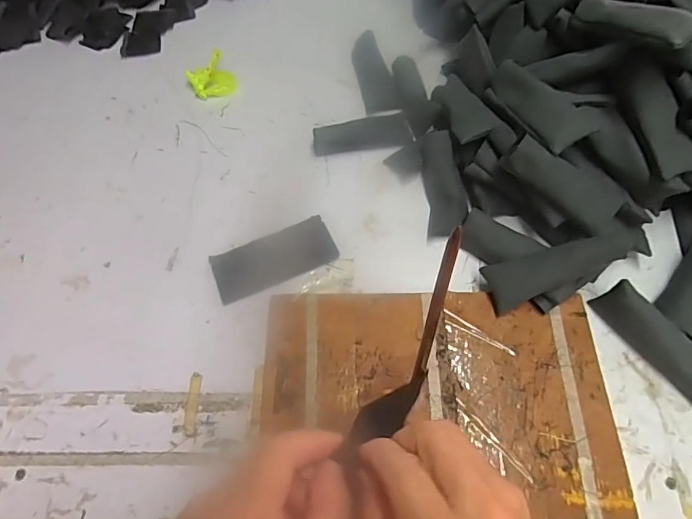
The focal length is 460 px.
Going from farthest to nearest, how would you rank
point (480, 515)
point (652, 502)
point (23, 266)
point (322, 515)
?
point (23, 266) > point (652, 502) > point (322, 515) > point (480, 515)

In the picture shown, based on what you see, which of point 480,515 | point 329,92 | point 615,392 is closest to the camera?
point 480,515

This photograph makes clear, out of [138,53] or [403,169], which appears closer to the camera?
[403,169]

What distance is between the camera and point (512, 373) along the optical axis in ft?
1.211

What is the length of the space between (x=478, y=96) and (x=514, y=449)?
0.324m

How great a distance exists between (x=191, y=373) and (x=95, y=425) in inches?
3.29

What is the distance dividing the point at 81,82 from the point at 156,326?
1.188ft

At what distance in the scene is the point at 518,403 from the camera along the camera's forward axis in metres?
0.358

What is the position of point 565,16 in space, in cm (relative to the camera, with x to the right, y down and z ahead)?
(19.6, -21.7, 40.7)

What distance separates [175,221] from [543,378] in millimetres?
371

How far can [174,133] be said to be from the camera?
0.521 m

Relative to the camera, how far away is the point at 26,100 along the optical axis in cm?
55.0

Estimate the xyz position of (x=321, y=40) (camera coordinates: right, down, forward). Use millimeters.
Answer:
(-32, -286, 595)

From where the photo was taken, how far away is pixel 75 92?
0.561 metres

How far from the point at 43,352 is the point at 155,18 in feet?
1.524

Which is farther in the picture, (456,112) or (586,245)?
(456,112)

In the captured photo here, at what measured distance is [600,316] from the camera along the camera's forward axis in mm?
399

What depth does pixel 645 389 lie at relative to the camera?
37.2cm

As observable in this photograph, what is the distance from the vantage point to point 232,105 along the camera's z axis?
0.541 meters

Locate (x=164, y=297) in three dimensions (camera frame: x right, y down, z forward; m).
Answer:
(-0.167, 0.035, 0.420)

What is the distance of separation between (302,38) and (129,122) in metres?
0.244

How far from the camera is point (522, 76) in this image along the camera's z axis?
0.409 metres
